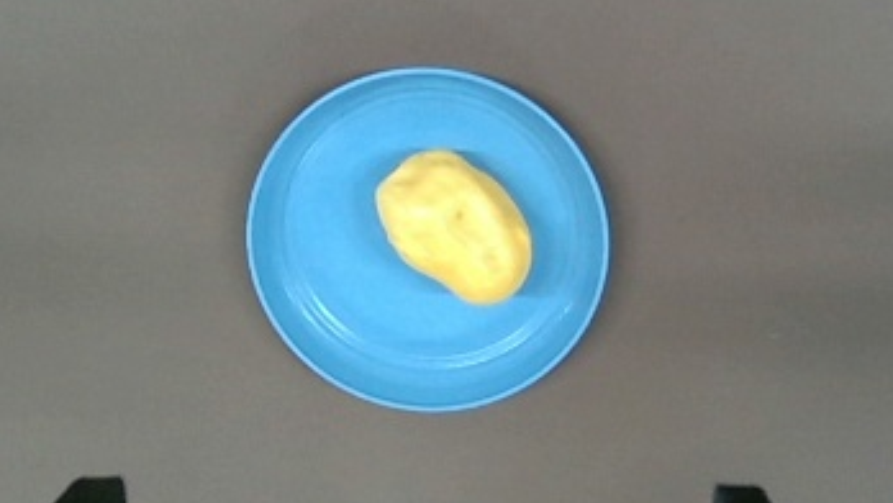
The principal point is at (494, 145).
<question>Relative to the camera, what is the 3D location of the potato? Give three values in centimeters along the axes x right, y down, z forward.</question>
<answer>(-2.2, 3.7, 50.2)</answer>
